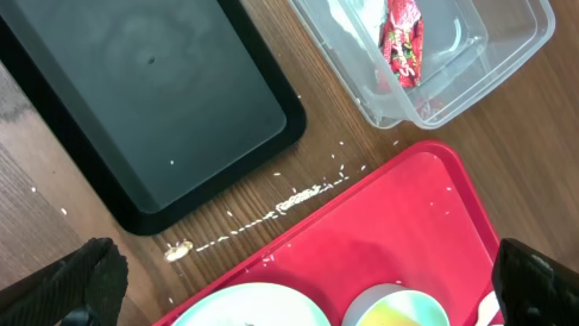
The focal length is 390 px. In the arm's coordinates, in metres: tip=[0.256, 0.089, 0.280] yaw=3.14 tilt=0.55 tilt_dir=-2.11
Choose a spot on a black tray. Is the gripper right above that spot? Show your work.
Black tray: pixel (117, 30)
Going straight down, the gripper lands at: (217, 157)
Error right in the image ≈ -0.090 m
Error up in the image ≈ 0.117 m
Image right, in the arm's axes = (cos(yaw), sin(yaw)) = (cos(3.14), sin(3.14)) = (-1.000, 0.002)
Image up, in the arm's axes = (-sin(yaw), cos(yaw)) = (-0.002, -1.000)
Move = error right × image right + error up × image up = -0.090 × (-1.000, 0.002) + 0.117 × (-0.002, -1.000) = (0.090, -0.117) m
New position = tip + move = (0.256, 0.089) + (0.090, -0.117) = (0.346, -0.028) m
Distance to move = √(0.090² + (-0.117)²) = 0.148 m
Lined up (within 0.02 m)? 0.148 ≥ 0.02, so no
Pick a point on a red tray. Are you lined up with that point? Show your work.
Red tray: pixel (402, 232)
Going straight down, the gripper lands at: (217, 157)
Error right in the image ≈ 0.205 m
Error up in the image ≈ -0.089 m
Image right, in the arm's axes = (cos(yaw), sin(yaw)) = (cos(3.14), sin(3.14)) = (-1.000, 0.002)
Image up, in the arm's axes = (-sin(yaw), cos(yaw)) = (-0.002, -1.000)
Move = error right × image right + error up × image up = 0.205 × (-1.000, 0.002) + (-0.089) × (-0.002, -1.000) = (-0.205, 0.089) m
New position = tip + move = (0.256, 0.089) + (-0.205, 0.089) = (0.051, 0.178) m
Distance to move = √((-0.205)² + 0.089²) = 0.223 m
Lined up (within 0.02 m)? 0.223 ≥ 0.02, so no
